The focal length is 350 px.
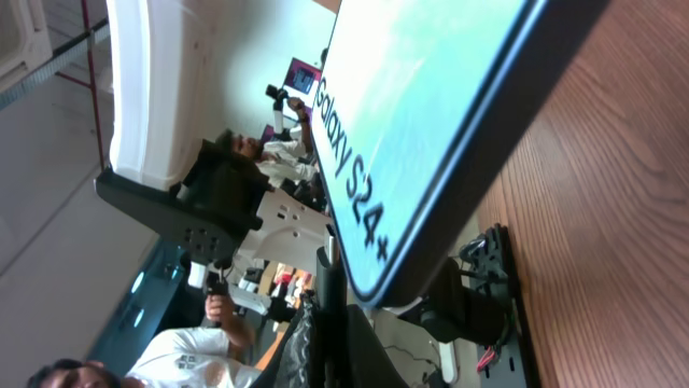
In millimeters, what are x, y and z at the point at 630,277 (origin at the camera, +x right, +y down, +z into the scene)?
(288, 85, 344)

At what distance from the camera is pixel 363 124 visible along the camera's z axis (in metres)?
0.071

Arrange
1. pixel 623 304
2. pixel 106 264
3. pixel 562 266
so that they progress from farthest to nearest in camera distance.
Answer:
pixel 106 264, pixel 562 266, pixel 623 304

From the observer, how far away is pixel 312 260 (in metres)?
0.345

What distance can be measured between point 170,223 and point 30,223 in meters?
4.082

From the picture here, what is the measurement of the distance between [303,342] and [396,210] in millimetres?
35

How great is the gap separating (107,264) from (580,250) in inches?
175.33

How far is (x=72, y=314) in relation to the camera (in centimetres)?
346.2

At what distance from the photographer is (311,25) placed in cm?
356.9

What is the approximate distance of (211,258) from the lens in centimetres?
34.9

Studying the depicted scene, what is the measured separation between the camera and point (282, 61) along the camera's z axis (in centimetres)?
364.6

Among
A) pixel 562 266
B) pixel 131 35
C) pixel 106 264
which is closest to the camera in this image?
pixel 131 35

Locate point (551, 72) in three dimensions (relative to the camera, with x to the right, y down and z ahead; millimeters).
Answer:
(22, -13, 36)

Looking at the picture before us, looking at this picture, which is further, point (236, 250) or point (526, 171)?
point (526, 171)

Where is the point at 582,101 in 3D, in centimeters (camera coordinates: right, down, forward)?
(34.6, -12.9, 49.4)

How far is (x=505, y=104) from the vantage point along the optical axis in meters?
0.038

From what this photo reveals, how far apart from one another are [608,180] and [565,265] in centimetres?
11.2

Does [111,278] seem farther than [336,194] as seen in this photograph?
Yes

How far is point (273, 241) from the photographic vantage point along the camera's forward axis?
0.345 meters

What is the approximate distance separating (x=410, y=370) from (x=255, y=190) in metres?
2.034

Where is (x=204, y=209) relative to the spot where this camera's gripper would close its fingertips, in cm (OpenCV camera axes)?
(-12.8, -1.9, 23.0)

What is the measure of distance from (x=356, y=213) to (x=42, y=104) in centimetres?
418.0

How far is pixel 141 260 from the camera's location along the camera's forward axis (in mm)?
4014

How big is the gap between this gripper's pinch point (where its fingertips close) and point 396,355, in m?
2.390

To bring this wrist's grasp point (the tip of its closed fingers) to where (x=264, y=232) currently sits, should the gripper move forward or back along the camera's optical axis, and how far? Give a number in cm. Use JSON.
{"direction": "forward", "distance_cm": 24.7}

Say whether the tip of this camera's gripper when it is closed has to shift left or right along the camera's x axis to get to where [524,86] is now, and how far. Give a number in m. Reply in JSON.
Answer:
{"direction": "right", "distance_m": 0.020}
